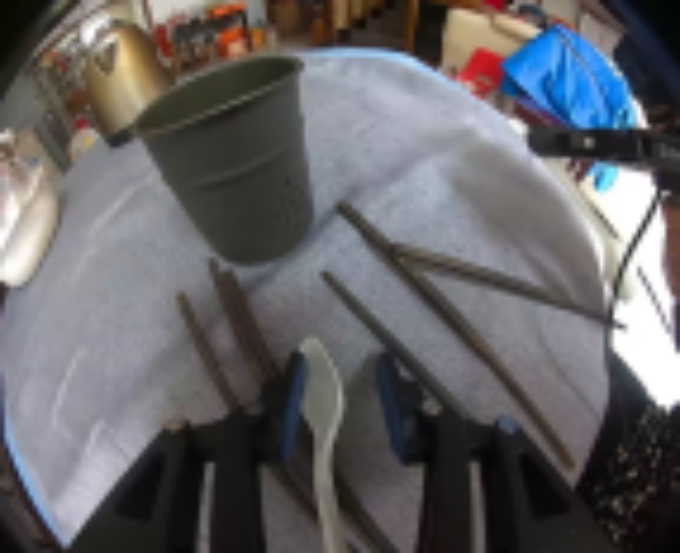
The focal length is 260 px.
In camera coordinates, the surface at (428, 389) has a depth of 14 centimeters.
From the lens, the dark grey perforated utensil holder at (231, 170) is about 9 centimeters away.
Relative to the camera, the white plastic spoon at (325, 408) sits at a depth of 12 centimeters.
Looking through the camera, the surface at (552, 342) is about 14 centimeters away.
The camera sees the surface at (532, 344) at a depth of 14 centimeters.
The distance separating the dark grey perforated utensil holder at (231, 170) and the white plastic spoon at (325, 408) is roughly 12 centimeters.
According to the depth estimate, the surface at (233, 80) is 10 centimeters from the camera.
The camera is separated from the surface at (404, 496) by 11 centimeters.
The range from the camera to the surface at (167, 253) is 18 centimeters.
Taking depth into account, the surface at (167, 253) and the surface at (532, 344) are 29 centimeters apart.
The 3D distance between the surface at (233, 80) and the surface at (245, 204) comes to 7 centimeters.
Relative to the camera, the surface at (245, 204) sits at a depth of 12 centimeters.
